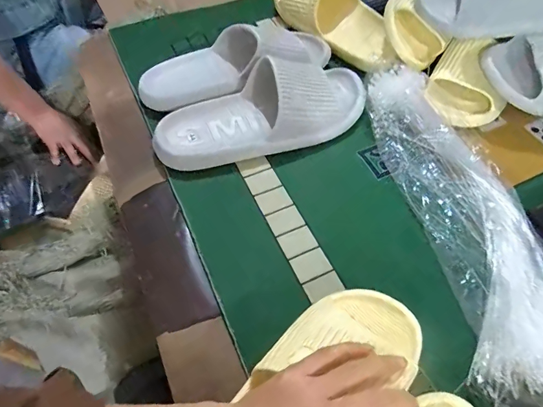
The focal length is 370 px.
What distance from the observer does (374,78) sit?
1.656ft

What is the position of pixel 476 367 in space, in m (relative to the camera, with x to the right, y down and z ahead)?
(0.180, 0.144, 0.329)

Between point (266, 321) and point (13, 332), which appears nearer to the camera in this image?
point (266, 321)

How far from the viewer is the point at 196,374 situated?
35.3 cm

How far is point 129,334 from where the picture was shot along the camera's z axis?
57.9cm

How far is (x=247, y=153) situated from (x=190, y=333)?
0.225 metres

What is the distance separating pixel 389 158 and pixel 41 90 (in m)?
0.750

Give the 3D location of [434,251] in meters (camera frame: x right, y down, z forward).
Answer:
(0.177, 0.052, 0.406)

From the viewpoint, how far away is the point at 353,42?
609mm

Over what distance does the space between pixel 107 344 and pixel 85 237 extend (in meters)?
0.170

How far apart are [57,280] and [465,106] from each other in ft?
1.980

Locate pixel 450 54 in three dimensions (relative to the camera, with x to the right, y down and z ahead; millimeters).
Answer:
(254, -212, 531)

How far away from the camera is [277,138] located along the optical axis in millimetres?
473

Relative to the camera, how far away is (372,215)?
43.7 centimetres

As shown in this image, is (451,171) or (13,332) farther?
(13,332)

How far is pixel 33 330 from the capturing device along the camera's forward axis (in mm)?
540

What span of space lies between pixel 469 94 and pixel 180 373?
1.644 feet

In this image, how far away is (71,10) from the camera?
100.6 centimetres

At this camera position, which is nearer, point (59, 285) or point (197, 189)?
point (197, 189)

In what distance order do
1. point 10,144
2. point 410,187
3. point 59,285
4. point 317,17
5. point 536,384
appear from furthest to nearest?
point 10,144
point 317,17
point 59,285
point 410,187
point 536,384

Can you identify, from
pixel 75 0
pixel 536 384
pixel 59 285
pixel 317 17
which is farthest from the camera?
pixel 75 0

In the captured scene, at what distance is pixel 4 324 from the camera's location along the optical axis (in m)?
0.505

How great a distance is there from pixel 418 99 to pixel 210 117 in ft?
0.885
